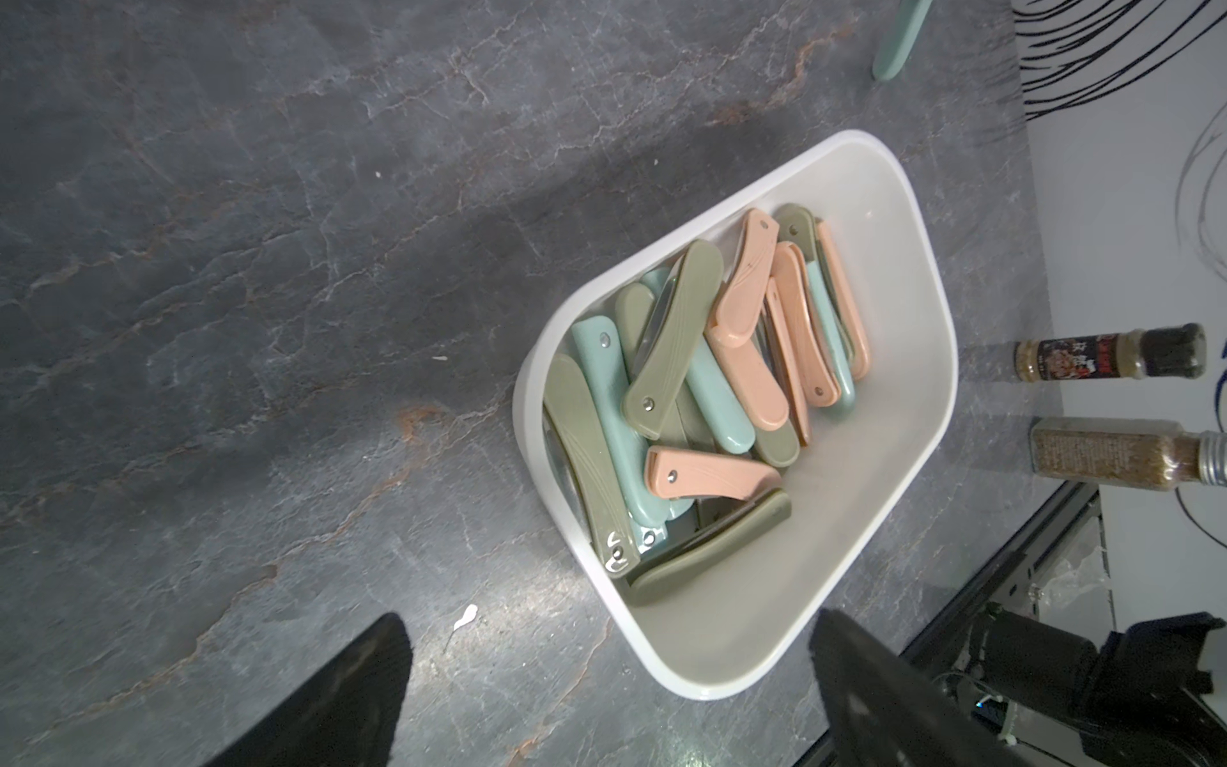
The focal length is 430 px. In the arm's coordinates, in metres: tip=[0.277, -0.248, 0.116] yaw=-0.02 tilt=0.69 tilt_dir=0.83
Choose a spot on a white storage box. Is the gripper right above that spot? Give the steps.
White storage box: pixel (713, 635)
Going straight down, the gripper lands at: (491, 515)
Error right in the image: about 0.085 m
Error up in the image: about -0.048 m
Image right, in the arm's axes = (cos(yaw), sin(yaw)) = (cos(-0.02), sin(-0.02)) = (1.000, -0.020)
Image up, in the arm's axes = (-sin(yaw), cos(yaw)) = (0.020, 1.000)
Move = error right * image right + error up * image up = 0.085 * (1.000, -0.020) + (-0.048) * (0.020, 1.000) = (0.084, -0.050) m
Goal = tip + move = (0.277, -0.248) + (0.084, -0.050) = (0.361, -0.298) m
Length of the move = sqrt(0.084^2 + (-0.050)^2) = 0.098 m
Lined up (within 0.02 m)? 0.098 >= 0.02, so no
